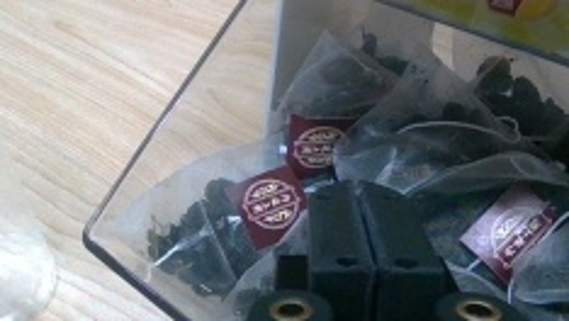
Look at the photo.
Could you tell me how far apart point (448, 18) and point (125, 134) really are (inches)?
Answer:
The distance is about 8.4 in.
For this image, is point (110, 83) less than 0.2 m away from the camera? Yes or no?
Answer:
No.
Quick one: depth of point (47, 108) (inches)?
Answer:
Roughly 11.6 in from the viewpoint.
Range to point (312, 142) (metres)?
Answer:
Approximately 0.144 m.
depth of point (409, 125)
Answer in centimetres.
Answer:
About 14.3 cm.
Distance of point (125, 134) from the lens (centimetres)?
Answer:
It's roughly 27.8 cm from the lens.
